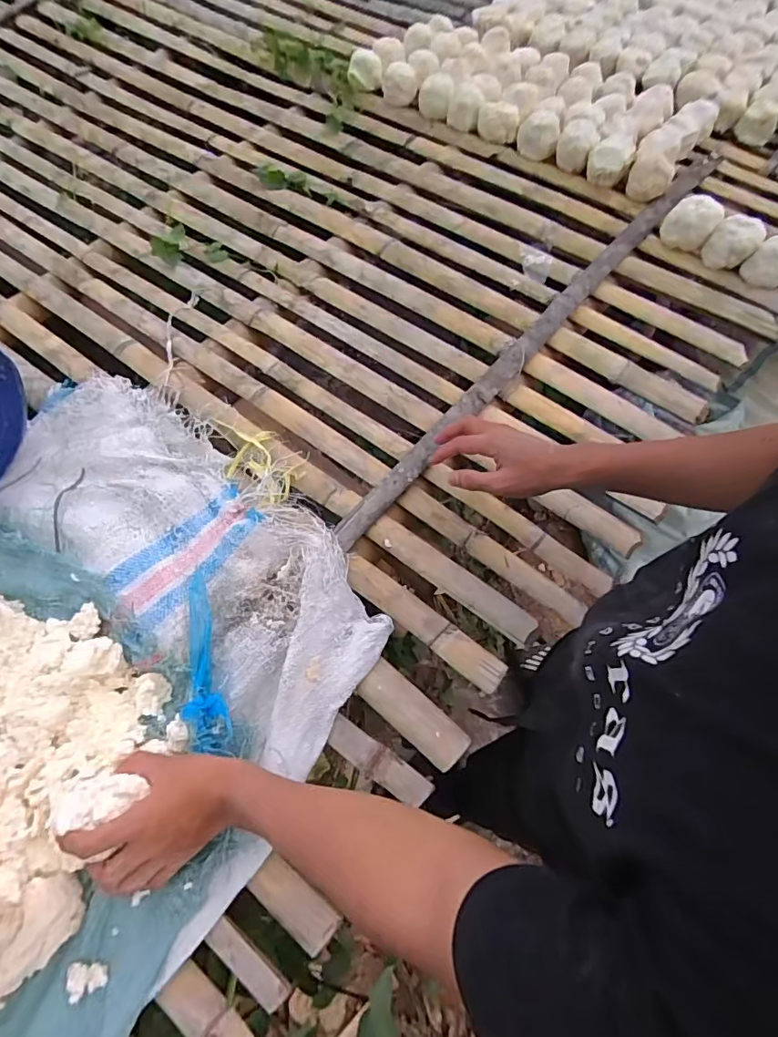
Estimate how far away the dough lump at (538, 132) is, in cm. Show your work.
Edges: (538, 110), (538, 162)
Physical span ≈ 9.7 cm
Span in the image = 162 − 110 = 52 px
Focal length ≈ 510 px
Depth = focal length × physical span ÷ span in the image = 510 × 9.7 ÷ 52 = 95.1 cm
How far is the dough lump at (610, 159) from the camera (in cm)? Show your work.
Edges: (612, 133), (612, 188)
Physical span ≈ 9.8 cm
Span in the image = 188 − 133 = 55 px
Depth = focal length × physical span ÷ span in the image = 510 × 9.8 ÷ 55 = 90.9 cm
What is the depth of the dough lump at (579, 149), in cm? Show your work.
Edges: (588, 118), (563, 171)
Physical span ≈ 10.8 cm
Span in the image = √((588 − 563)² + (171 − 118)²) = 59 px
Depth = focal length × physical span ÷ span in the image = 510 × 10.8 ÷ 59 = 93.4 cm
